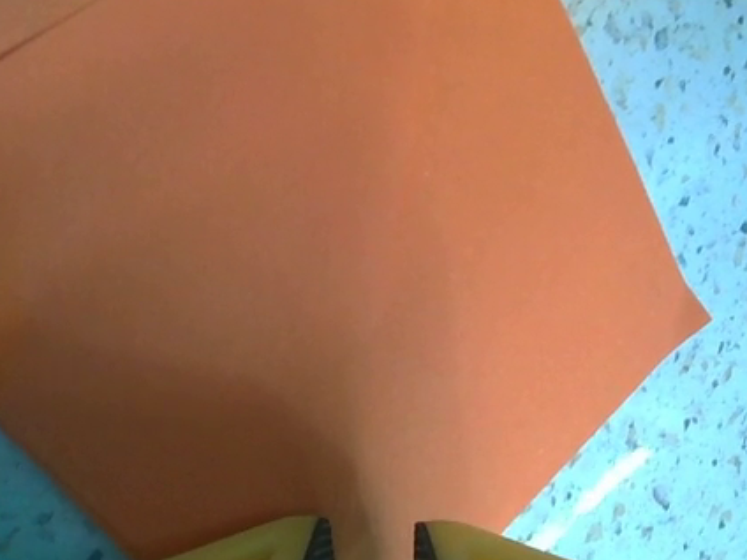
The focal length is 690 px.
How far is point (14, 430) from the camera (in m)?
0.075
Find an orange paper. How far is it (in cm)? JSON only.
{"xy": [284, 238], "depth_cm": 8.7}
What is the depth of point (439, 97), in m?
0.095
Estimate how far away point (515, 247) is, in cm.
10.4
